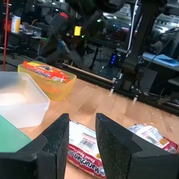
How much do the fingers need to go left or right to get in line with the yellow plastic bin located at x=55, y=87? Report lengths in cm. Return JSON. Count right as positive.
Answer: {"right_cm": -4.9}
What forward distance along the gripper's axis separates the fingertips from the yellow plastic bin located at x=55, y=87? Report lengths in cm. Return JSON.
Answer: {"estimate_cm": 38.7}
